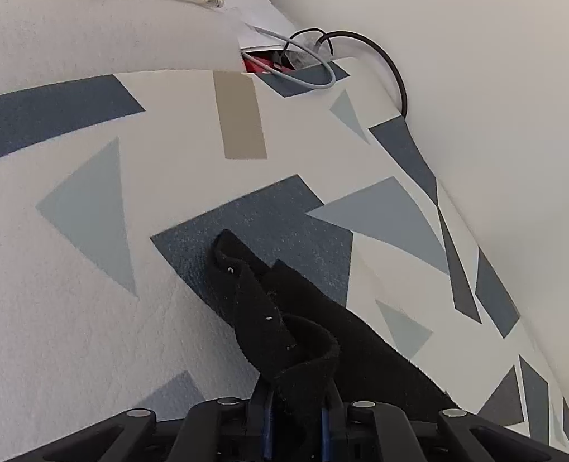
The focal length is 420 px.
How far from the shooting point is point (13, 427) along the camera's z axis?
0.314 feet

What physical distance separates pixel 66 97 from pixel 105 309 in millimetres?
94

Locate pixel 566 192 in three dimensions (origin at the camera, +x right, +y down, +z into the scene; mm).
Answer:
(331, -57, 411)

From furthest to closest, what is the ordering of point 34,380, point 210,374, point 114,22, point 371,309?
point 371,309 → point 114,22 → point 210,374 → point 34,380

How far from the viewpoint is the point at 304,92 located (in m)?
0.357

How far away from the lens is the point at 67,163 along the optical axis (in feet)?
0.494

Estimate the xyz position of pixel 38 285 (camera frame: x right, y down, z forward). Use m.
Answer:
(-0.084, 0.016, 0.124)

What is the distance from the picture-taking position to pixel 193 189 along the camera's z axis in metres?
0.204

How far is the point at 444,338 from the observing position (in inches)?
11.28

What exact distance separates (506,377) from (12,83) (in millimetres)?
432

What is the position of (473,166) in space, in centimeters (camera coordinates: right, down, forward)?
(22.4, -8.2, 45.9)

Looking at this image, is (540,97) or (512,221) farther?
(512,221)

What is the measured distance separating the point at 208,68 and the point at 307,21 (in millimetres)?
278

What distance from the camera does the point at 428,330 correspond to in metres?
0.277

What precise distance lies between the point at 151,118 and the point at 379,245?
7.11 inches

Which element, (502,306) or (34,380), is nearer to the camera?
(34,380)

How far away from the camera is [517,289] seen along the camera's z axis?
1.548 feet

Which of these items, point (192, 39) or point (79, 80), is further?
point (192, 39)

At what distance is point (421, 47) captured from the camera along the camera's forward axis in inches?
17.46

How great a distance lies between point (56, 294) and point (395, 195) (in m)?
0.300

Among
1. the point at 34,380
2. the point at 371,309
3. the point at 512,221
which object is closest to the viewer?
the point at 34,380

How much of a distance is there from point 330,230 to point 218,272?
99 mm

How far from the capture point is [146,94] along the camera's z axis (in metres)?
0.200
